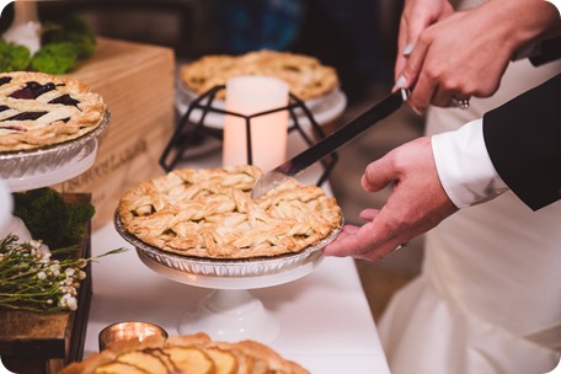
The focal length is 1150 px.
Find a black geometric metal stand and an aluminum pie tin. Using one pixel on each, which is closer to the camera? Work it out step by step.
Black geometric metal stand: at (202, 131), depth ≈ 161.6 cm
Aluminum pie tin: at (230, 262), depth ≈ 117.3 cm
Compare the depths: 117.3 < 161.6
Closer: aluminum pie tin
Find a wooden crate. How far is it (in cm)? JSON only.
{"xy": [131, 119], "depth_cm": 156.0}
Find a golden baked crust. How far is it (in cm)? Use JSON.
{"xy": [226, 214], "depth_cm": 125.5}
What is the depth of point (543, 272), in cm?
163.2
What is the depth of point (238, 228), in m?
1.224
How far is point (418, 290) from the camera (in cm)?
189.5
